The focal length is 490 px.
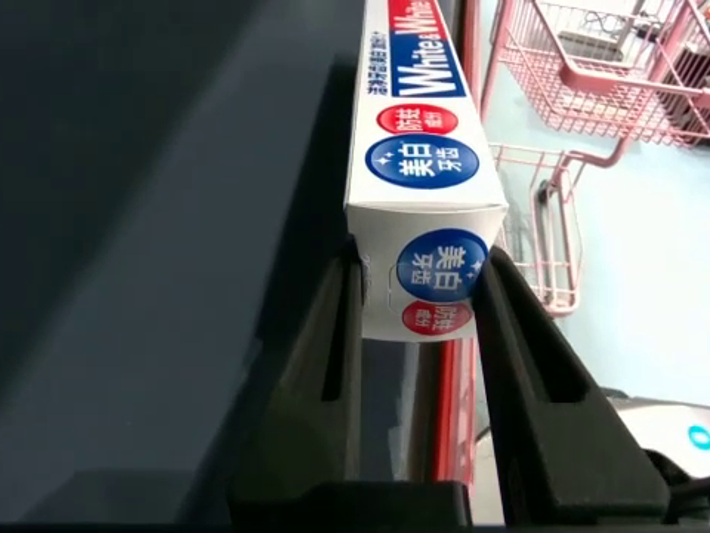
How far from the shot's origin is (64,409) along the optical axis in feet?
0.501

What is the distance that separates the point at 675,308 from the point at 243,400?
1.549m

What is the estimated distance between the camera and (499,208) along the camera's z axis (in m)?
0.105

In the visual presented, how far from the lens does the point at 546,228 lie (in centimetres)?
150.0

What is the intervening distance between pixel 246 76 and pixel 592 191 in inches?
63.43

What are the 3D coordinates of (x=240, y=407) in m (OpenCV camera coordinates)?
(-0.037, 0.046, 0.157)

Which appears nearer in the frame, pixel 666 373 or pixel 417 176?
pixel 417 176

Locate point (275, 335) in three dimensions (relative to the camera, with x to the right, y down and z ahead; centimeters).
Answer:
(-2.8, 2.5, 17.6)

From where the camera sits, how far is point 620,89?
0.767 metres

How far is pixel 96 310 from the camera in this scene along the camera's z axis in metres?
0.175

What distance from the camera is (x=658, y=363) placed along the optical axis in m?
1.222

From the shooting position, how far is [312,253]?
7.98 inches

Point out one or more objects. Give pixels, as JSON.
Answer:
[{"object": "pink cart", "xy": [619, 74]}]

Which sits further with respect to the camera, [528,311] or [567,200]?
[567,200]

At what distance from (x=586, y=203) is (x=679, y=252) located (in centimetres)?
33.6

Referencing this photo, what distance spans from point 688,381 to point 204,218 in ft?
4.620

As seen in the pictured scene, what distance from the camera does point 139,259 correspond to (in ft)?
0.627

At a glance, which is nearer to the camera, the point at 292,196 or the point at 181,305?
the point at 181,305
